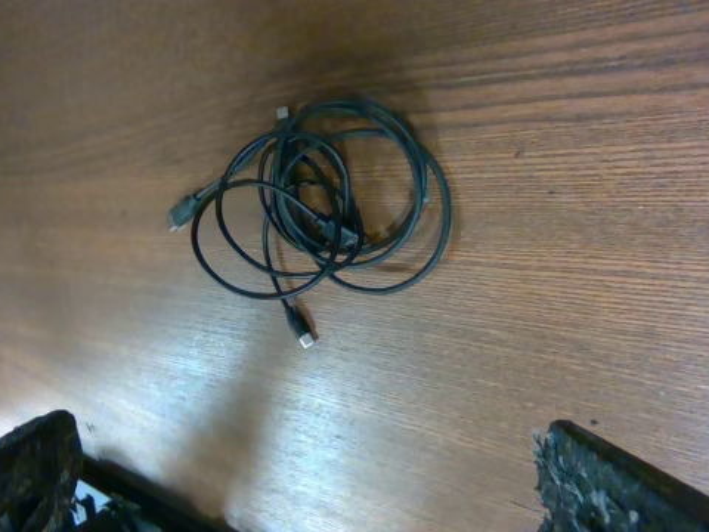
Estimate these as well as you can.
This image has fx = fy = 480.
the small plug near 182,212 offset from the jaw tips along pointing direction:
28 cm
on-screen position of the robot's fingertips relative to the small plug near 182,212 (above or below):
below
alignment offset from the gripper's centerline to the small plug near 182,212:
10 cm left, 4 cm down
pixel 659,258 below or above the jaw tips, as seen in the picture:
above
